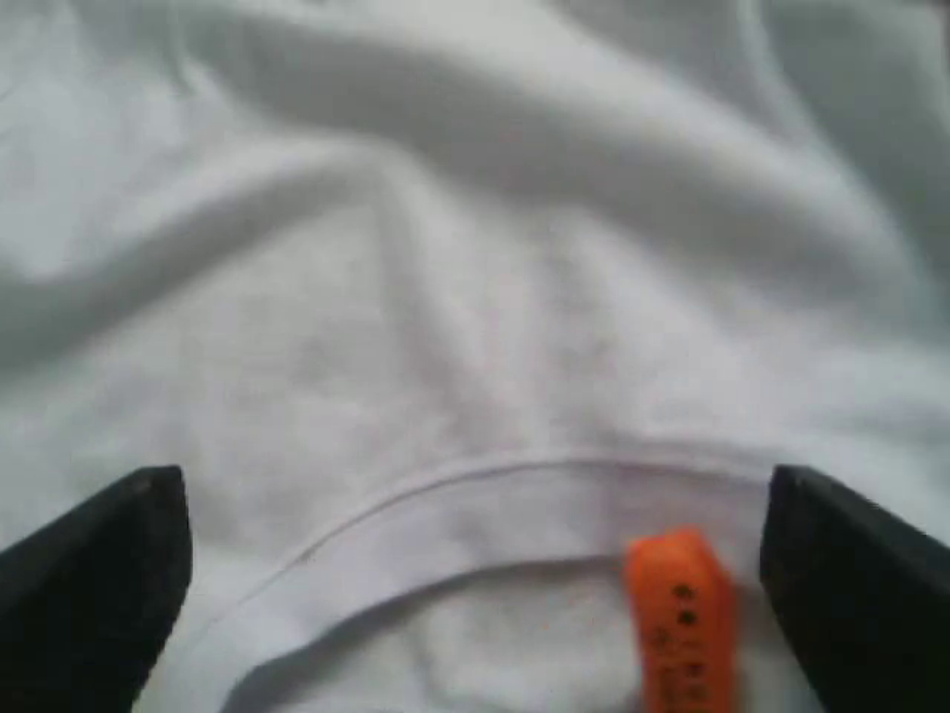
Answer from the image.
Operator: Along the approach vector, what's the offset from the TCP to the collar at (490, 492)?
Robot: 3.5cm
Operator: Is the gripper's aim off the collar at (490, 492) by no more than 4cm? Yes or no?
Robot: yes
